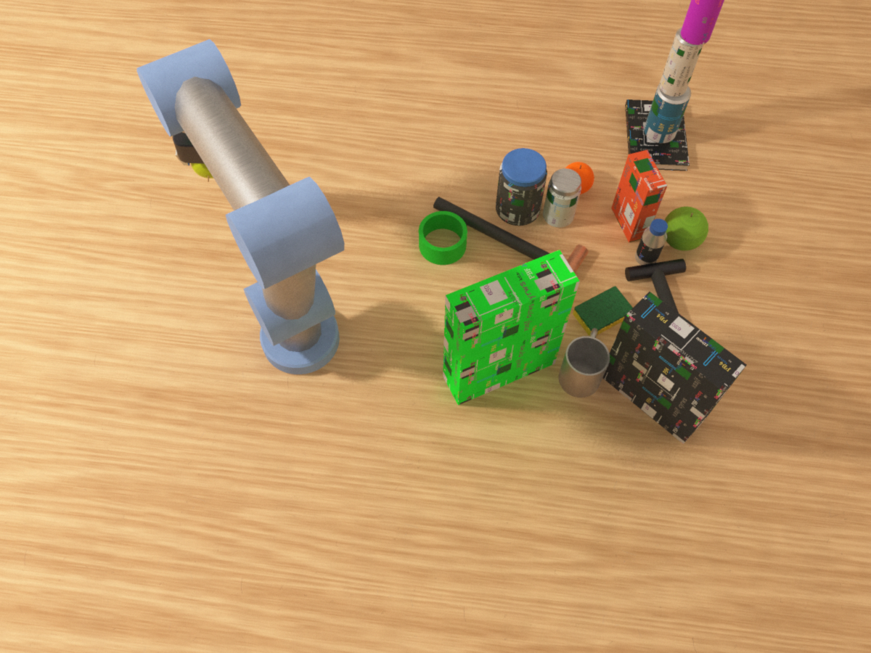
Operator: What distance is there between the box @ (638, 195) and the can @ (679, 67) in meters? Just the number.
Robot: 0.26
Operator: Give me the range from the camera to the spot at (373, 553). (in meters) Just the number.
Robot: 1.34
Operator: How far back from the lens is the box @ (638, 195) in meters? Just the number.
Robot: 1.52
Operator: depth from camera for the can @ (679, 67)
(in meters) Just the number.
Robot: 1.55
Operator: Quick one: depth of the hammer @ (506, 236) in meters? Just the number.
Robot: 1.60
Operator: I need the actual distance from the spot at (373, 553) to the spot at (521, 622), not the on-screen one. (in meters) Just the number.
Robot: 0.25
